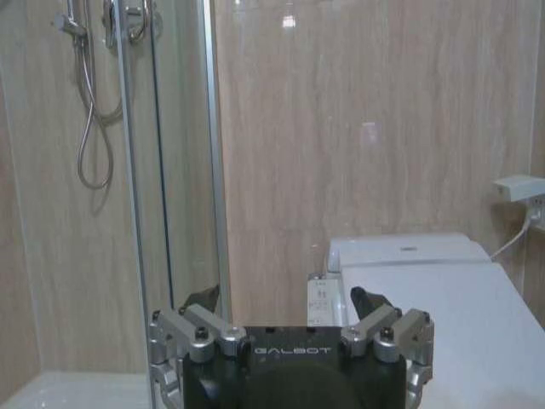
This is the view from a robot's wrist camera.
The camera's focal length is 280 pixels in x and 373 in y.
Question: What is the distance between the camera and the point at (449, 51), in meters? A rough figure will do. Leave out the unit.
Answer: 0.92

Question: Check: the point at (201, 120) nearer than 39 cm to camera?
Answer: No.

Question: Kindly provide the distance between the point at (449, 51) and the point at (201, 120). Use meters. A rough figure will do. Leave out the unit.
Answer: 0.86

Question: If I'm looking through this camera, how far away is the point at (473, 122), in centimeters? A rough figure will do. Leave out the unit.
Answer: 94

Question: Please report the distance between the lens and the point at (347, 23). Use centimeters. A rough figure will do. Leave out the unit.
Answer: 95

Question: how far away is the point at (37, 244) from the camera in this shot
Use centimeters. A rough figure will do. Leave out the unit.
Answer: 112

